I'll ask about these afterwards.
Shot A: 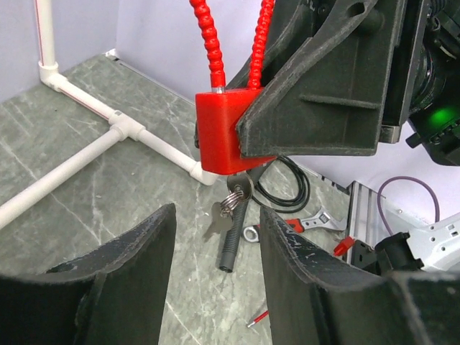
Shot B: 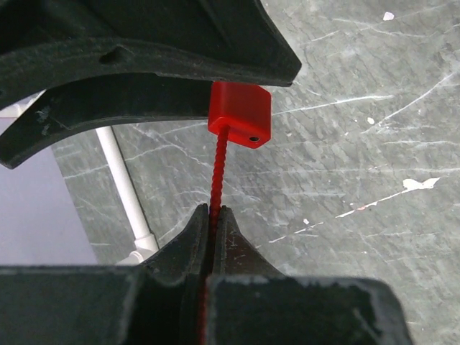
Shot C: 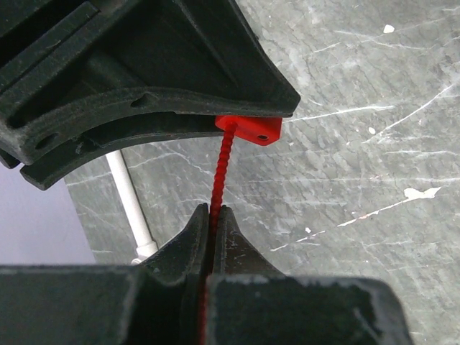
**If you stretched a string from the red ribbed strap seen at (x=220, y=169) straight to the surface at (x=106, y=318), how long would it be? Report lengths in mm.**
roughly 117mm

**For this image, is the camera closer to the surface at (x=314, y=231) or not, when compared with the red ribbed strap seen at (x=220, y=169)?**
no

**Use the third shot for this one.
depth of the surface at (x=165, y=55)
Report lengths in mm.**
roughly 119mm

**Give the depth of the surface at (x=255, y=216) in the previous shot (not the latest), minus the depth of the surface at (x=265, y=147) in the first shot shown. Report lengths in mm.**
311mm

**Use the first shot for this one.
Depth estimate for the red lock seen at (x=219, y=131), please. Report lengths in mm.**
roughly 113mm

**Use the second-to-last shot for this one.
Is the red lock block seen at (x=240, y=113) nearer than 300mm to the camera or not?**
yes

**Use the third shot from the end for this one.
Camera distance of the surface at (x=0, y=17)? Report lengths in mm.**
roughly 481mm

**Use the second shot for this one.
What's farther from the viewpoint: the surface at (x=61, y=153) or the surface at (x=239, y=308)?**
the surface at (x=61, y=153)

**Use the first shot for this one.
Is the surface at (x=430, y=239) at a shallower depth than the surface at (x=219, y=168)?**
no

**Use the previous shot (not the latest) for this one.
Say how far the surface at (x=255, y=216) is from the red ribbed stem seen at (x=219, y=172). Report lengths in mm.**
roughly 289mm

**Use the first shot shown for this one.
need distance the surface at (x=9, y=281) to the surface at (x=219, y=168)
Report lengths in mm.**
roughly 83mm

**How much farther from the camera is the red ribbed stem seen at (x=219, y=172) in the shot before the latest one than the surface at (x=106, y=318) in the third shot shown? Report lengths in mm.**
119mm

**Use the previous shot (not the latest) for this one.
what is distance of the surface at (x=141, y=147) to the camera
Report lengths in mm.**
roughly 525mm

